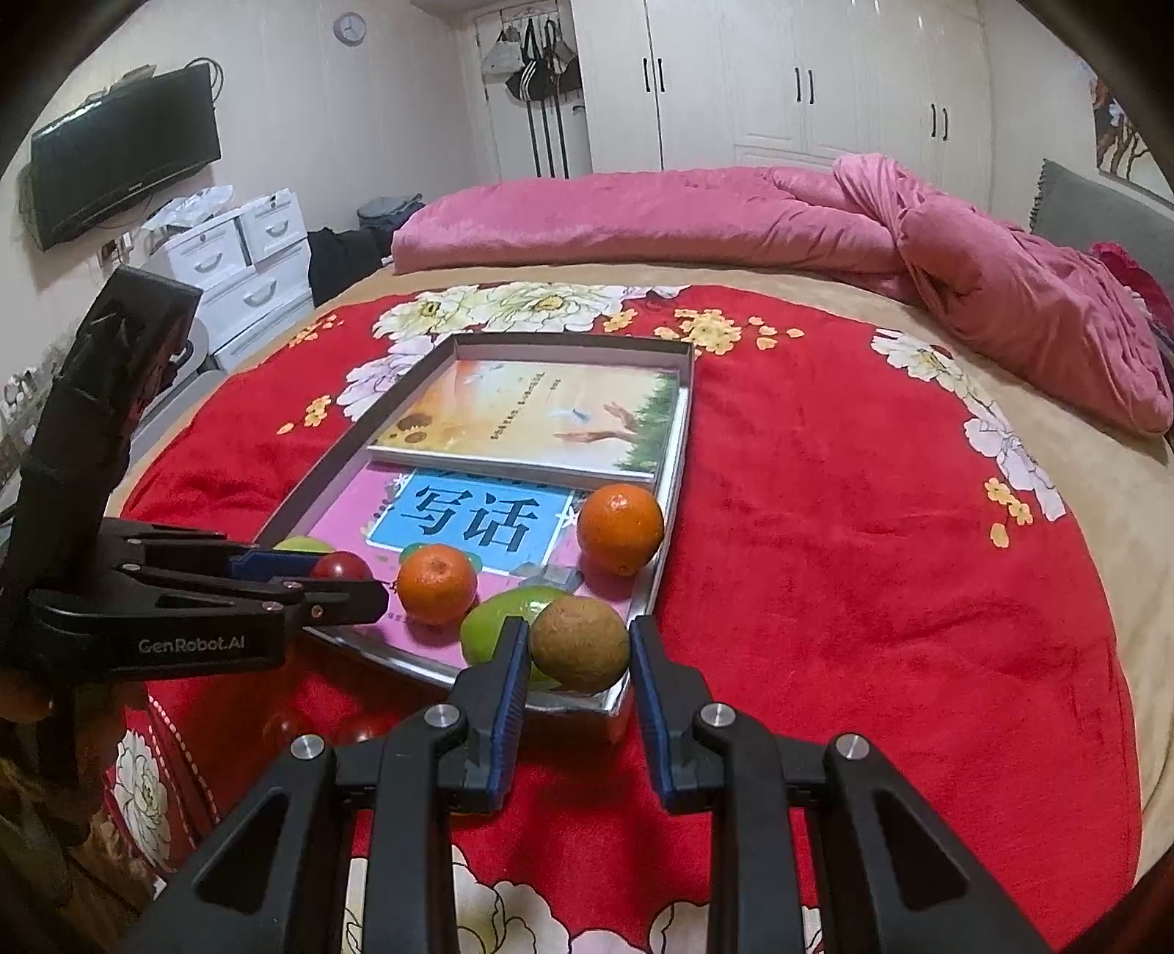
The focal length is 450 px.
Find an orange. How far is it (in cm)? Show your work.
Pixel: (621, 521)
Opposite edges: (602, 569), (639, 486)
Span in pixels = √((639 − 602)² + (569 − 486)²) = 91 px
True span ≈ 4.2 cm
Distance = focal length × true span ÷ span in pixels = 450 × 4.2 ÷ 91 = 20.8 cm
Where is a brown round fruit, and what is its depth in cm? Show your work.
Pixel: (577, 637)
Opposite edges: (579, 596), (579, 691)
Span in pixels = 691 − 596 = 95 px
True span ≈ 2.5 cm
Distance = focal length × true span ÷ span in pixels = 450 × 2.5 ÷ 95 = 11.8 cm
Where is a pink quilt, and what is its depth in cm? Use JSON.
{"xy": [731, 213], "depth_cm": 57.2}
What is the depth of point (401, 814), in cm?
5.3
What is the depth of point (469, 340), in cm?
39.3
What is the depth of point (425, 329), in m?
0.457
